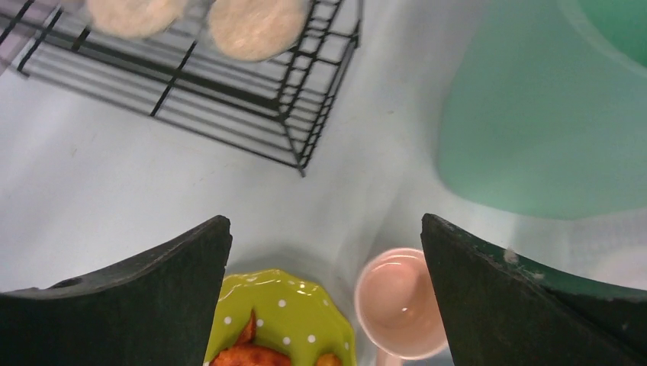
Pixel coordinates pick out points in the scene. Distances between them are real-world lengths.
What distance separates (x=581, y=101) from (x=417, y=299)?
0.817 feet

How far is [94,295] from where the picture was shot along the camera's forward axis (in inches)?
2.47

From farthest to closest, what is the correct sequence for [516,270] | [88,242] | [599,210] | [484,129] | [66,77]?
[66,77], [88,242], [599,210], [484,129], [516,270]

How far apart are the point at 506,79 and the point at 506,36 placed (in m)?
0.025

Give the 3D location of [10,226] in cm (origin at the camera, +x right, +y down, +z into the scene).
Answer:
(-38.8, 5.1, 39.9)

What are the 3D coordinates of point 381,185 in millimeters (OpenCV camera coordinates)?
(65, 1, 389)

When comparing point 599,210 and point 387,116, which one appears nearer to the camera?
point 599,210

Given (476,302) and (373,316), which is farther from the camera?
(373,316)

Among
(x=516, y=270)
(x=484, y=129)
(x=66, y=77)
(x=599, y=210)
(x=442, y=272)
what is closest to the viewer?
(x=516, y=270)

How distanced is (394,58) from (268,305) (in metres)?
0.345

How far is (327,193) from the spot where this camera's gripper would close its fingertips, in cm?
24.0

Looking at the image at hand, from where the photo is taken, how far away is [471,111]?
26.2cm

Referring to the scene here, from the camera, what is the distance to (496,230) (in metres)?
0.367

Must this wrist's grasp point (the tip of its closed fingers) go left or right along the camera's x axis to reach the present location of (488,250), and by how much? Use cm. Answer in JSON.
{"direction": "right", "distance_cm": 5.0}

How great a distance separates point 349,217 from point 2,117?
48.9 centimetres

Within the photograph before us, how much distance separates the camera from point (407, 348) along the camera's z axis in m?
0.270

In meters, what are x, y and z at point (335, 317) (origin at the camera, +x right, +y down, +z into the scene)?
(0.009, 0.136, 0.333)

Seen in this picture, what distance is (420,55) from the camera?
436 mm

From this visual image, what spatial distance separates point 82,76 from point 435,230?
530mm

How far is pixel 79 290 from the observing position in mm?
65

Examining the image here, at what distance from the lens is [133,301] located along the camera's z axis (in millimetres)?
75

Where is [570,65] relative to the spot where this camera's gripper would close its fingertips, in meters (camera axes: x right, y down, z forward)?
(0.115, -0.073, 0.003)

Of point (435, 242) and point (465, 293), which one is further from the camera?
point (435, 242)

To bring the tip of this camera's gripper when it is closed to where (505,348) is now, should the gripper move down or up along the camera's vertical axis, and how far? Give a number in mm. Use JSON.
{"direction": "down", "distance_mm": 23}

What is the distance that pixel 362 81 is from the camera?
429 mm

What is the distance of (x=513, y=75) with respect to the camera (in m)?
0.195

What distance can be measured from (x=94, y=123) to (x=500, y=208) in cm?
52.0
